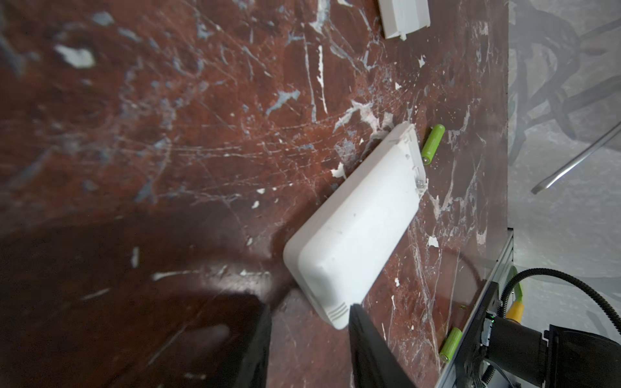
Operator: Dragging the loose white battery cover seen at <407, 16> to the right in the image: toward the centre or away from the centre?
Robot: away from the centre
Operator: Is the loose white battery cover seen at <407, 16> closer to the image's right edge than to its left edge?
Robot: yes
